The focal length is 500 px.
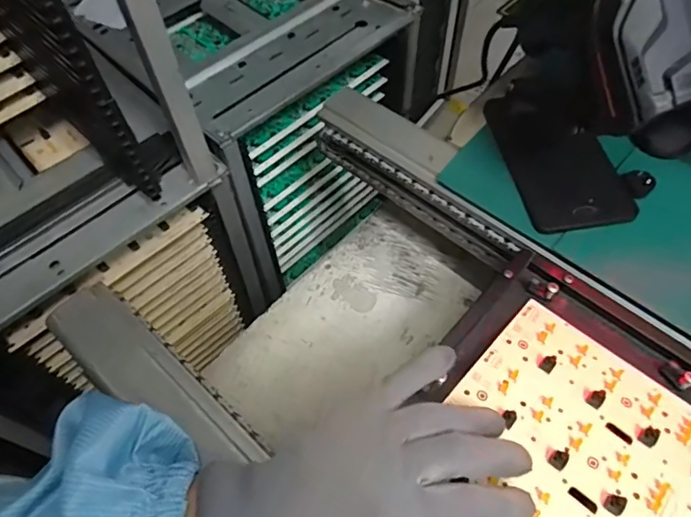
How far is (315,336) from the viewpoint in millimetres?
476

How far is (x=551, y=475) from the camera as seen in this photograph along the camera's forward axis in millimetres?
289

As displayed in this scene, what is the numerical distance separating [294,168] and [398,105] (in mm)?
169

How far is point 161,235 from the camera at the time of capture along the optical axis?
0.506 m

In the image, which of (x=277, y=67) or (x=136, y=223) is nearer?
(x=136, y=223)

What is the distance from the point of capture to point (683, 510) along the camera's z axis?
28.2 cm

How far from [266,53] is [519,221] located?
36.7 centimetres

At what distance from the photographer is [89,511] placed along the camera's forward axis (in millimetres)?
233

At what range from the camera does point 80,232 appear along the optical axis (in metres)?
0.436

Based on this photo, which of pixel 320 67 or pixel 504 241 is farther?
pixel 320 67

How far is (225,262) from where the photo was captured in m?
0.601

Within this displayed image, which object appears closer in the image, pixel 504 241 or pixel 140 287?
pixel 504 241

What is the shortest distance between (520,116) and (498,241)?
4.59 inches

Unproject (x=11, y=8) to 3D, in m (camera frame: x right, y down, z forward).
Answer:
(-0.280, -0.210, 0.421)

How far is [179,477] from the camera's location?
26.8cm

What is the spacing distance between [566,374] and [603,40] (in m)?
0.205

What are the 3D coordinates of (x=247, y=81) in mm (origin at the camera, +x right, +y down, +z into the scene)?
(-109, -198, 560)

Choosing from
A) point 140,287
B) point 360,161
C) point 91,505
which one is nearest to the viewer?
point 91,505

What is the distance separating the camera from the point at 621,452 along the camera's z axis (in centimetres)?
30.1

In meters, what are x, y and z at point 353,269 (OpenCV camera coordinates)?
(0.008, 0.011, 0.509)

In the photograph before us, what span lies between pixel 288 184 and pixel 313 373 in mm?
301

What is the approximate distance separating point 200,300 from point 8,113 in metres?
0.281

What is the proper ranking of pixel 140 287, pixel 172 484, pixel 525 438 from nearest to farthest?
pixel 172 484
pixel 525 438
pixel 140 287
